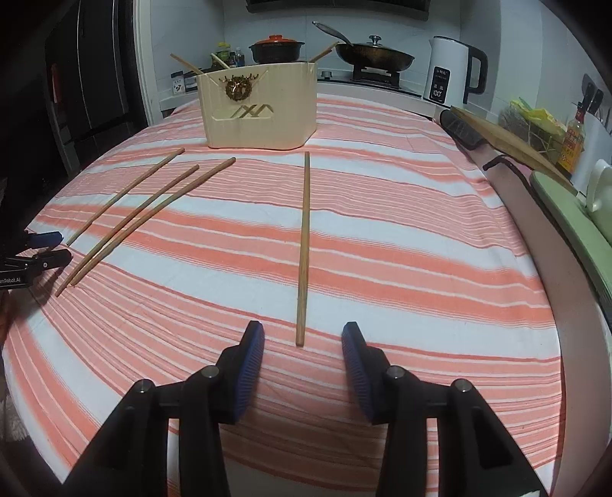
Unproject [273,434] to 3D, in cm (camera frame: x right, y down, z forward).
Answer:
(-1.3, 8.1, 9.0)

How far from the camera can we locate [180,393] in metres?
0.067

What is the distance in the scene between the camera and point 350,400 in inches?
3.97

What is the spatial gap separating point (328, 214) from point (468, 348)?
0.149 m

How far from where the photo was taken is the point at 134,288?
0.472 ft

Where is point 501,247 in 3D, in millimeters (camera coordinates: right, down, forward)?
(189, -16, 163)

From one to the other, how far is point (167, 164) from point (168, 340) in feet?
0.933

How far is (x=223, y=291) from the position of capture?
145 millimetres

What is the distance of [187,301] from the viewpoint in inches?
5.48

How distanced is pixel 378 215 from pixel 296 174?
10.3cm

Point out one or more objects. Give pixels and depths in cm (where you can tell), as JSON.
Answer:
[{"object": "cream utensil holder", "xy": [264, 115], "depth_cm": 26.2}, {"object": "white kettle", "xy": [448, 77]}]

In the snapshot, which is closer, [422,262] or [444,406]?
[444,406]

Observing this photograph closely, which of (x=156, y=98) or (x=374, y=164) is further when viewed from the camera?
(x=156, y=98)

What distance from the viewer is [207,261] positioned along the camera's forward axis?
6.39 inches

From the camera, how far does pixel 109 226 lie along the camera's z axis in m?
0.197

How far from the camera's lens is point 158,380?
10.3 centimetres

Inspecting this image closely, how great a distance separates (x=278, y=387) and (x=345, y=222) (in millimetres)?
135

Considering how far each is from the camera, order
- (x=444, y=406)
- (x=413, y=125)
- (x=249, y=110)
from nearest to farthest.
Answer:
(x=444, y=406)
(x=249, y=110)
(x=413, y=125)
